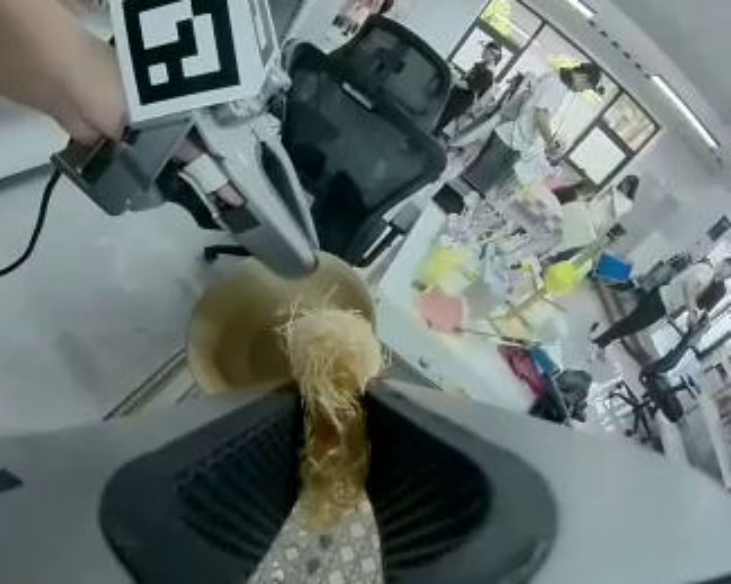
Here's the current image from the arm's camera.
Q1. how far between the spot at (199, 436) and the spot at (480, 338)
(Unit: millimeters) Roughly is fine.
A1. 771 mm

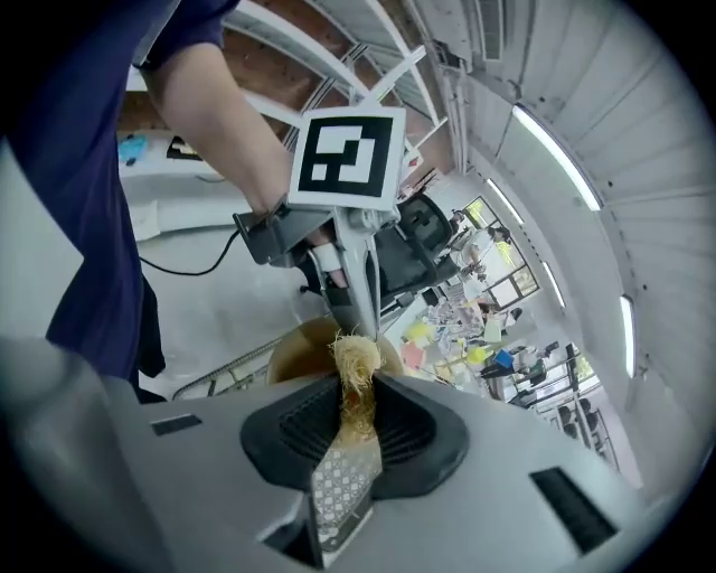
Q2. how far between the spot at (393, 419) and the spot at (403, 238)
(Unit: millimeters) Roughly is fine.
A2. 712 mm

